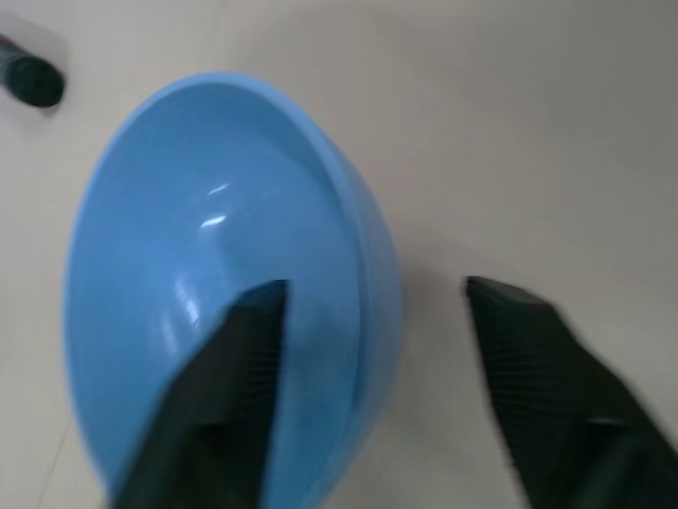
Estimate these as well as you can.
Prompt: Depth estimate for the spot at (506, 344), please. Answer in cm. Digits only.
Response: 7.9

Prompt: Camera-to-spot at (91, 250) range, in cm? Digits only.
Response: 16.8

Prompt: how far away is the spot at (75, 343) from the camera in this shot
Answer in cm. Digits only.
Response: 15.9

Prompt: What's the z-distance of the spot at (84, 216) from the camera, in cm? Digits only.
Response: 17.0

